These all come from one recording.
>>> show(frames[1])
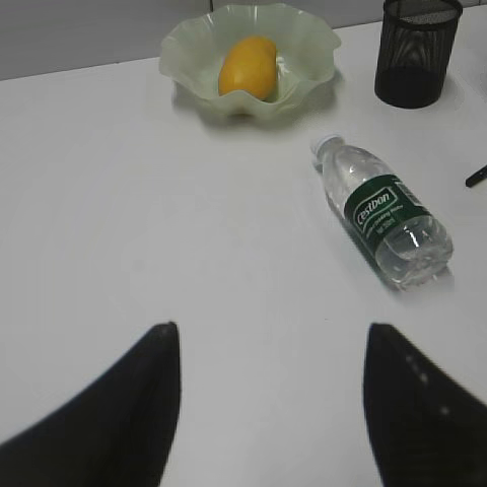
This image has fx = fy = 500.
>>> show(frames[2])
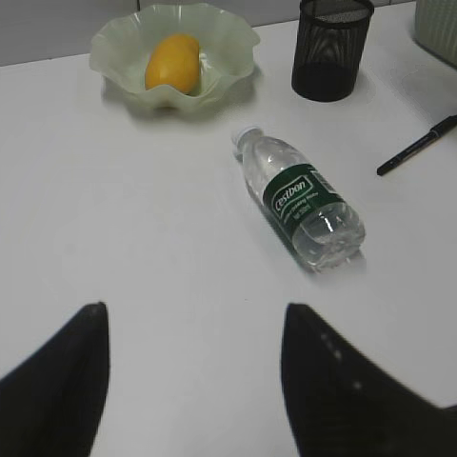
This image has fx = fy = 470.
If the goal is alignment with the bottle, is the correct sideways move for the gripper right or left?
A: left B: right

B: right

